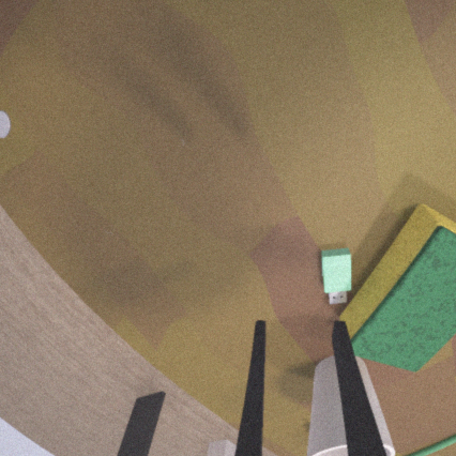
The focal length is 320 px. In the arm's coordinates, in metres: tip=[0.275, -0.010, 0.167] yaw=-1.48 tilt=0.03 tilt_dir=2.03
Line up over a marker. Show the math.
Marker: at (431, 449)
Going straight down, the gripper lands at: (294, 218)
Offset right in the picture ≈ 0.217 m
Offset up in the picture ≈ -0.342 m
Picture right, in the arm's axes = (cos(yaw), sin(yaw)) = (cos(-1.48), sin(-1.48)) = (0.091, -0.996)
Picture up, in the arm's axes = (-sin(yaw), cos(yaw)) = (0.996, 0.091)
Move = offset right × picture right + offset up × picture up = 0.217 × (0.091, -0.996) + (-0.342) × (0.996, 0.091) = (-0.321, -0.247) m
Target = tip + move = (0.275, -0.010) + (-0.321, -0.247) = (-0.046, -0.257) m
Length of the move = √((-0.321)² + (-0.247)²) = 0.405 m
Already lined up (within 0.02 m)? 0.405 ≥ 0.02, so no
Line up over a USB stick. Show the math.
USB stick: at (336, 274)
Going straight down, the gripper lands at: (294, 218)
Offset right in the picture ≈ 0.029 m
Offset up in the picture ≈ -0.036 m
Picture right, in the arm's axes = (cos(yaw), sin(yaw)) = (cos(-1.48), sin(-1.48)) = (0.091, -0.996)
Picture up, in the arm's axes = (-sin(yaw), cos(yaw)) = (0.996, 0.091)
Move = offset right × picture right + offset up × picture up = 0.029 × (0.091, -0.996) + (-0.036) × (0.996, 0.091) = (-0.033, -0.032) m
Target = tip + move = (0.275, -0.010) + (-0.033, -0.032) = (0.242, -0.042) m
Length of the move = √((-0.033)² + (-0.032)²) = 0.046 m
Already lined up (within 0.02 m)? 0.046 ≥ 0.02, so no
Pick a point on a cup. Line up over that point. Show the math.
Cup: at (332, 421)
Going straight down, the gripper lands at: (294, 218)
Offset right in the picture ≈ 0.032 m
Offset up in the picture ≈ -0.121 m
Picture right, in the arm's axes = (cos(yaw), sin(yaw)) = (cos(-1.48), sin(-1.48)) = (0.091, -0.996)
Picture up, in the arm's axes = (-sin(yaw), cos(yaw)) = (0.996, 0.091)
Move = offset right × picture right + offset up × picture up = 0.032 × (0.091, -0.996) + (-0.121) × (0.996, 0.091) = (-0.118, -0.043) m
Target = tip + move = (0.275, -0.010) + (-0.118, -0.043) = (0.157, -0.053) m
Length of the move = √((-0.118)² + (-0.043)²) = 0.126 m
Already lined up (within 0.02 m)? 0.126 ≥ 0.02, so no
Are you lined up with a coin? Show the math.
Coin: at (1, 123)
Going straight down, the gripper lands at: (294, 218)
Offset right in the picture ≈ -0.205 m
Offset up in the picture ≈ 0.079 m
Picture right, in the arm's axes = (cos(yaw), sin(yaw)) = (cos(-1.48), sin(-1.48)) = (0.091, -0.996)
Picture up, in the arm's axes = (-sin(yaw), cos(yaw)) = (0.996, 0.091)
Move = offset right × picture right + offset up × picture up = -0.205 × (0.091, -0.996) + 0.079 × (0.996, 0.091) = (0.060, 0.211) m
Target = tip + move = (0.275, -0.010) + (0.060, 0.211) = (0.335, 0.201) m
Length of the move = √(0.060² + 0.211²) = 0.219 m
Lined up (within 0.02 m)? 0.219 ≥ 0.02, so no
